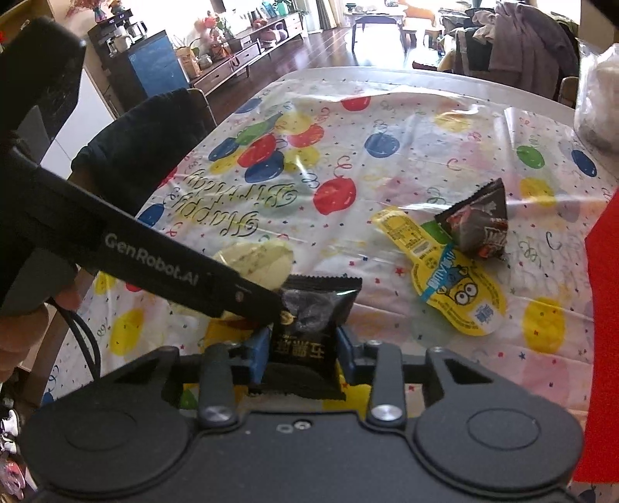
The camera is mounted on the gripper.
- Determine whether the spot at column 255, row 54 is positioned farther from the camera than the spot at column 461, row 281. True or false?
= true
- how far away is the spot at column 328, row 299 from the camera in this shot
(in cm) Round it.
= 15
- Tell me the distance between the camera and the spot at column 179, row 324. (in cm) Round it.
= 21
- Camera-to-spot at column 530, row 130 range in cm? Round it.
= 26
- What's the camera's distance to the spot at column 162, row 112 in cm? Round it.
= 50
- What distance separates the spot at column 219, row 131 from the camera in cm? Round it.
= 38
- How far apart, point to point, are the spot at column 162, row 112 and the spot at column 179, row 324 in cm? Round it.
= 51
